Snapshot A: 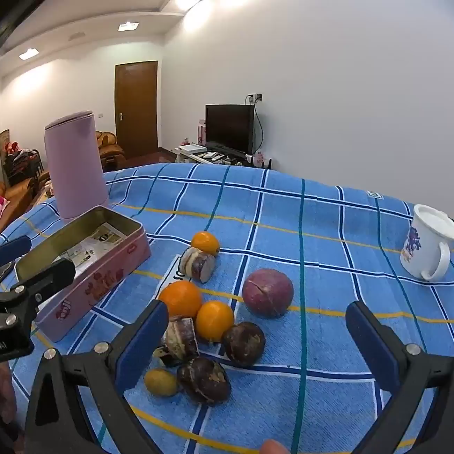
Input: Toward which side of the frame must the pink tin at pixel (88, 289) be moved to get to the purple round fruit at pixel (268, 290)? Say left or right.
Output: Right
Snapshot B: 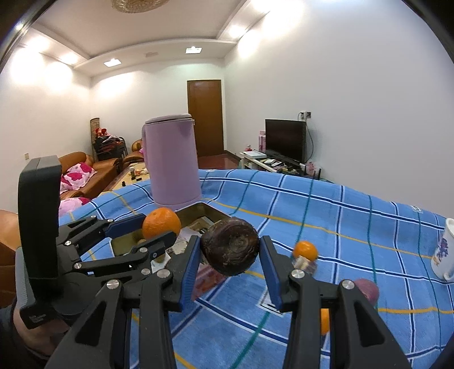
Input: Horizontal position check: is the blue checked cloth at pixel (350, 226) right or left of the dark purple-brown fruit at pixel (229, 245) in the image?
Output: Right
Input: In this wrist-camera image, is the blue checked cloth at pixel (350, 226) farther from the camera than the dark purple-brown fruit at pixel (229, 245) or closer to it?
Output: Farther
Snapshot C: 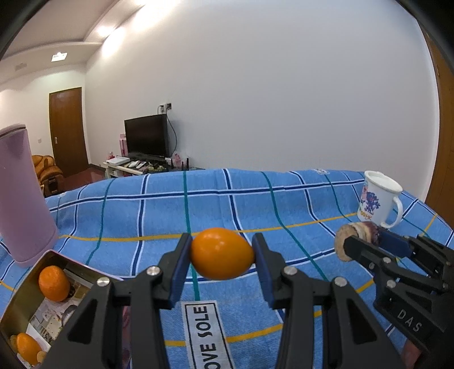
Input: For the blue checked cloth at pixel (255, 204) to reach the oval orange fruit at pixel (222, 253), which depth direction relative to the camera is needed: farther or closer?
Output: Closer
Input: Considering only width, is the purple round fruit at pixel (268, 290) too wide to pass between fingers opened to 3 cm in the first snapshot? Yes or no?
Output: Yes
